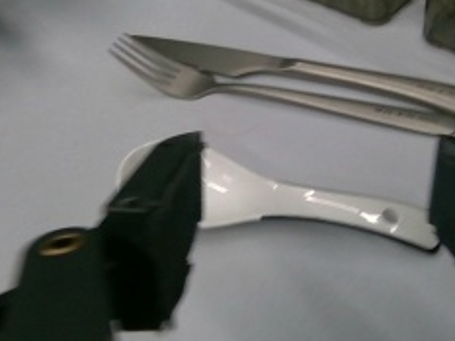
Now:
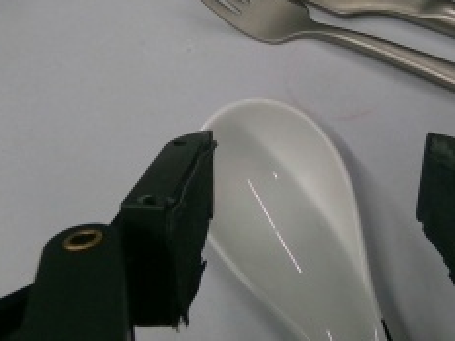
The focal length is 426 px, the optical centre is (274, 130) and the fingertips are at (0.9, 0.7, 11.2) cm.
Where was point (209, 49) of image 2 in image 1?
[150, 109]
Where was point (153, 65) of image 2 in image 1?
[112, 123]
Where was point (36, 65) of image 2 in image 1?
[23, 136]
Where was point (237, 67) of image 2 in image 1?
[170, 116]
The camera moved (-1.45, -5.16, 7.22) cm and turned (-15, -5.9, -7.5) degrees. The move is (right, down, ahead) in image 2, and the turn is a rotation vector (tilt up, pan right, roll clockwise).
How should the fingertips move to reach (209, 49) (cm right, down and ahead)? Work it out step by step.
Match in image 1: (150, 109)
Lens distortion: small
Without the rotation = (150, 109) rotated by (15, 5.9, 7.5) degrees = (203, -19)
Parallax in y = -19 − 49 = -68 px
Pixels from centre = -19 − 130 = -149 px
Depth = (focal length × move down − pixels from centre × move ahead) ÷ parallax = (426 × (-5.16) − (-149) × 7.22) ÷ (-68) = (-2198.16 − (-1075.78)) ÷ (-68) = -1122.38 ÷ (-68) = 16.5 cm
Right of the camera = (x − centre x) × depth ÷ focal length = (209 − 274) × 16.5 ÷ 426 = -2.5 cm
Down from the camera = (y − centre y) × depth ÷ focal length = (49 − 130) × 16.5 ÷ 426 = -3.1 cm
Offset = (right, down, depth) − fingertips = (-2.5, -3.1, 16.5) − (0.9, 0.7, 11.2) = (-3.4, -3.8, 5.3) cm
Would the fingertips close on that exact spot? no
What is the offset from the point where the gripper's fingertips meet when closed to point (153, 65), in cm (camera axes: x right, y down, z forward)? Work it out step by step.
Match in image 1: (112, 123)
Lens distortion: small
Without the rotation = (112, 123) rotated by (15, 5.9, 7.5) degrees = (164, -8)
Parallax in y = -8 − 65 = -73 px
Pixels from centre = -8 − 130 = -138 px
Depth = (focal length × move down − pixels from centre × move ahead) ÷ parallax = (426 × (-5.16) − (-138) × 7.22) ÷ (-73) = (-2198.16 − (-996.36)) ÷ (-73) = -1201.8 ÷ (-73) = 16.5 cm
Right of the camera = (x − centre x) × depth ÷ focal length = (153 − 274) × 16.5 ÷ 426 = -4.7 cm
Down from the camera = (y − centre y) × depth ÷ focal length = (65 − 130) × 16.5 ÷ 426 = -2.5 cm
Offset = (right, down, depth) − fingertips = (-4.7, -2.5, 16.5) − (0.9, 0.7, 11.2) = (-5.6, -3.2, 5.3) cm
Would the fingertips close on that exact spot? no
